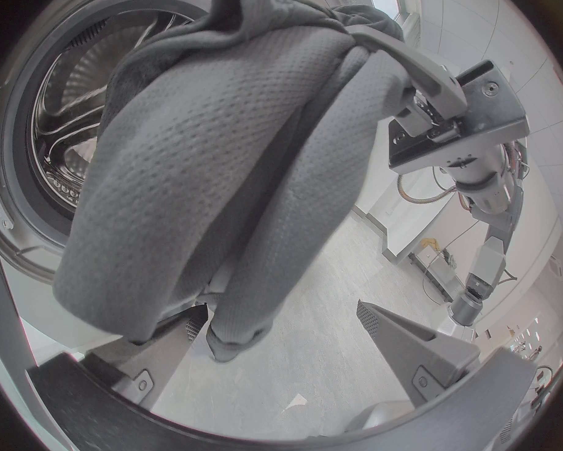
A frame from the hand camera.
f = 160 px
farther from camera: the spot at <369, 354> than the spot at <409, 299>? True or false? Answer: False
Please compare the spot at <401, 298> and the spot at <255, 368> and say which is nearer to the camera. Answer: The spot at <255, 368>
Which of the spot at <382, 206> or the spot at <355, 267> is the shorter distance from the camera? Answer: The spot at <355, 267>
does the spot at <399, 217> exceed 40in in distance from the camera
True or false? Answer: True
